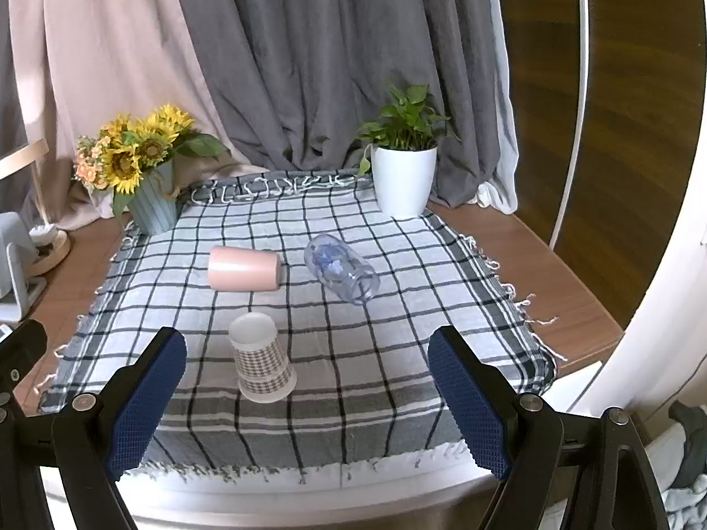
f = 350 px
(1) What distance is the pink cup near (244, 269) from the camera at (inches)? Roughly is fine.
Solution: ~21 in
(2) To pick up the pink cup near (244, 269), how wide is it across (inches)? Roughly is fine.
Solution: ~3 in
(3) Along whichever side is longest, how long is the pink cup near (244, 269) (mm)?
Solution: ~113 mm
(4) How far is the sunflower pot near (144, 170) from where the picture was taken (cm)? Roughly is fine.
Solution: ~59 cm
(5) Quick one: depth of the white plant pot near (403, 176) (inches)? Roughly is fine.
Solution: ~26 in
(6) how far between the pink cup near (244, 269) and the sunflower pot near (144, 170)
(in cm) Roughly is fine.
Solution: ~28 cm
